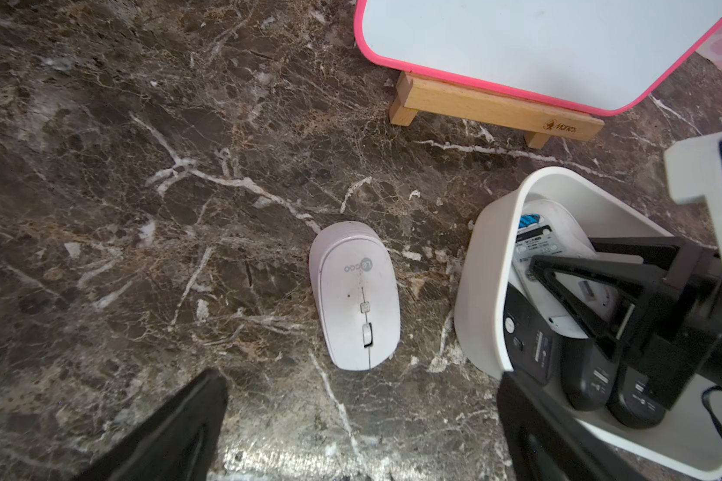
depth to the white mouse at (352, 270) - 19.5 cm.
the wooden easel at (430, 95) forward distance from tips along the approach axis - 16.4 cm.
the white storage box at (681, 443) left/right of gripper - Right.
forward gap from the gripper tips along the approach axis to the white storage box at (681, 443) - 7.0 cm.
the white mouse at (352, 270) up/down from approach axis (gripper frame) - Down by 2.8 cm.
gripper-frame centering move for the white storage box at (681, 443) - Right by 25.7 cm; down by 16.7 cm.
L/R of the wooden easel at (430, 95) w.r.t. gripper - Right.
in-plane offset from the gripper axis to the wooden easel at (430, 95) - Right by 4.9 cm; up by 6.8 cm.
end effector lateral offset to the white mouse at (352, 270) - Left by 0.7 cm.
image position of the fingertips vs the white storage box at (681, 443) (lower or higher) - Higher.
